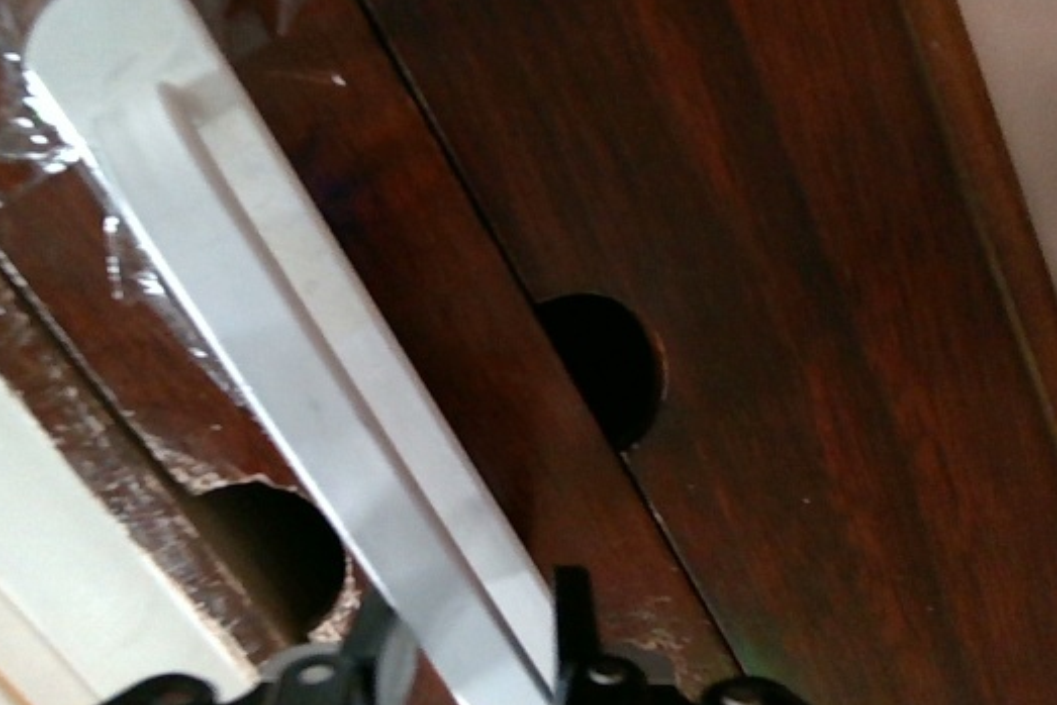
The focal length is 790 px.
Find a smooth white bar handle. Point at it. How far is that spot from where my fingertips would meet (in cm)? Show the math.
Where the fingertips would meet: pixel (472, 566), depth ≈ 16.3 cm
Smooth white bar handle: pixel (128, 67), depth ≈ 12.2 cm
Ahead = object depth − fingertip depth = 12.2 − 16.3 = -4.1 cm
Right of the fingertips ≈ -5.1 cm
Down from the fingertips ≈ -9.1 cm
Total distance = √(ahead² + right² + down²) = √((-4.1)² + (-5.1)² + (-9.1)²) = 11.2 cm
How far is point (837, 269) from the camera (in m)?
0.187
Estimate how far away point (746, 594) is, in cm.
19.9
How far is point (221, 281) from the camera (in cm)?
12.7
